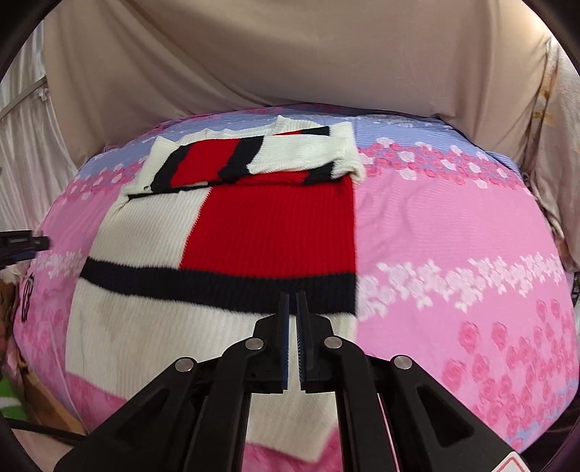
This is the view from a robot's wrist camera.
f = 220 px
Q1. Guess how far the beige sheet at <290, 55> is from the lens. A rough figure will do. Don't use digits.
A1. fourteen inches

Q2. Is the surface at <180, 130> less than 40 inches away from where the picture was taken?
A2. yes

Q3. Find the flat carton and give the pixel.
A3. not in the image

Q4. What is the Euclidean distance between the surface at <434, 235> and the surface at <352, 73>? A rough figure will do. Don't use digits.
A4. sixteen inches

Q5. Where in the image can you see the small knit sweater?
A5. <203, 232>

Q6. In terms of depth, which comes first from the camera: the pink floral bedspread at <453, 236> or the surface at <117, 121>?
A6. the pink floral bedspread at <453, 236>

